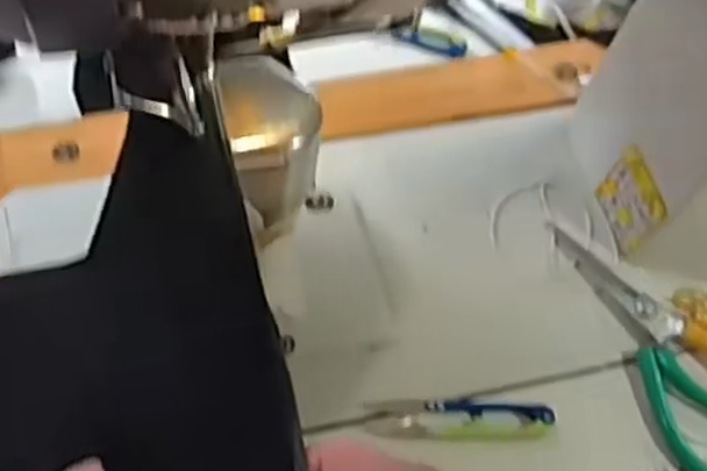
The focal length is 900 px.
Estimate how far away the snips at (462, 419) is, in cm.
48.9
